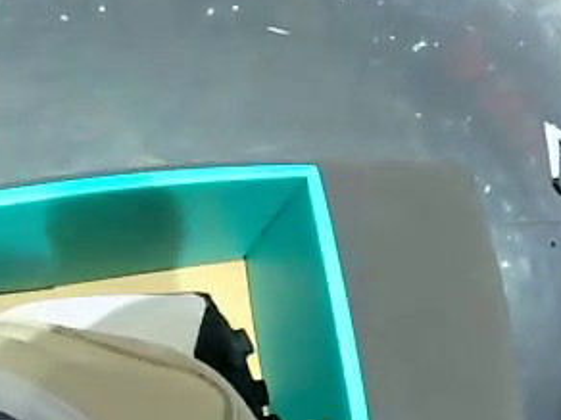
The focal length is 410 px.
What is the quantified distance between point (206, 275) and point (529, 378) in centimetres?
154.9

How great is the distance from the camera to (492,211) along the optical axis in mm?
1507

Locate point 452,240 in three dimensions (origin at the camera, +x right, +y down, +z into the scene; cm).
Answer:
(17.7, 2.7, 39.5)

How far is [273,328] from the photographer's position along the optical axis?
252mm

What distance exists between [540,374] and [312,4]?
1828 millimetres

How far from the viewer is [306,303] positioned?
202mm

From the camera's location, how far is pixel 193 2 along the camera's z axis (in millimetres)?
1462

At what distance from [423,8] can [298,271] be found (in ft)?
7.195

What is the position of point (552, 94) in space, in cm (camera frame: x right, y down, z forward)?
(168.2, -79.7, 208.2)

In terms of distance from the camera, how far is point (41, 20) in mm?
1248

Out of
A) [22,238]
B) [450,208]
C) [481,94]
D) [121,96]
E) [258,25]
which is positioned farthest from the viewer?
[481,94]

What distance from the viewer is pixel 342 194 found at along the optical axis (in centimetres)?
37.0

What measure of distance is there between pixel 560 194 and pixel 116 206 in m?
2.155

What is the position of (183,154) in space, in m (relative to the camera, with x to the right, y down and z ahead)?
(-0.290, -0.174, 1.204)

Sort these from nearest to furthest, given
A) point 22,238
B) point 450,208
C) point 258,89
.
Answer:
point 22,238
point 450,208
point 258,89

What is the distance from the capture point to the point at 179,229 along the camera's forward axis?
220mm

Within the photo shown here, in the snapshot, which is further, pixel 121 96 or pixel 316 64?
pixel 316 64

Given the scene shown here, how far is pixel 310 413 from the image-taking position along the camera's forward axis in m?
0.202

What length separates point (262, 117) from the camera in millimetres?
1334

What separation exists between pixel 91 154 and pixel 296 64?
0.802m

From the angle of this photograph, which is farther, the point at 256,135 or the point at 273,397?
the point at 256,135

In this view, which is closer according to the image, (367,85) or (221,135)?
(221,135)

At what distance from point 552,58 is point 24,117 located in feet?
10.193
